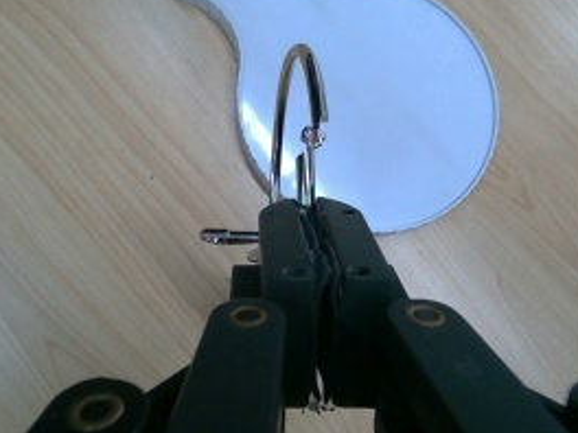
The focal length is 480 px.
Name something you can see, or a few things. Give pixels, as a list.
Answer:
- metal key ring [298, 125]

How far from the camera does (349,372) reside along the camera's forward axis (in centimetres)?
8.3

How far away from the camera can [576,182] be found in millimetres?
328

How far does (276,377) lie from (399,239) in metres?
0.256

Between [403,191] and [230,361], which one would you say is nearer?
[230,361]

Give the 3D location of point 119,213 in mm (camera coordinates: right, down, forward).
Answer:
(-103, -2, 284)

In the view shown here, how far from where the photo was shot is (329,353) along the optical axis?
84 mm

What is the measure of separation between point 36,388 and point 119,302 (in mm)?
66

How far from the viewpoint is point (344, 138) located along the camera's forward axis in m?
0.296

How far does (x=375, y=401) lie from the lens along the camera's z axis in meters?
0.083

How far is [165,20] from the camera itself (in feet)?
0.997

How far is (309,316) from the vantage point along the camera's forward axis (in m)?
0.082

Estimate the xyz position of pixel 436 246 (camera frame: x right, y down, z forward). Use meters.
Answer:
(0.094, 0.019, 0.308)

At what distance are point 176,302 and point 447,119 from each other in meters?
0.206

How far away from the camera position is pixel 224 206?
293mm

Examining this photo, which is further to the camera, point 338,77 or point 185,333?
point 338,77

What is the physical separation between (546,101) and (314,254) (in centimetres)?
30.6

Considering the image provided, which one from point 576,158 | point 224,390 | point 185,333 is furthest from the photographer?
point 576,158
